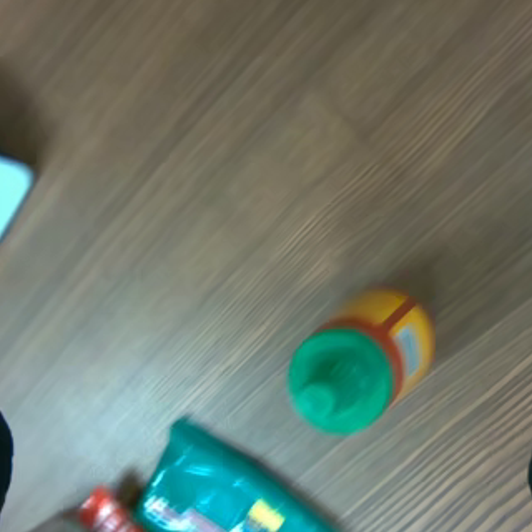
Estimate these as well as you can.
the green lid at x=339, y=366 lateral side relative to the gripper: right
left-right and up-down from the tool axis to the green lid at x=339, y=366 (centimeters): 2.9 to the right / 7.0 down
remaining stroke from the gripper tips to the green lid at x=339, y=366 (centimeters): 11.7
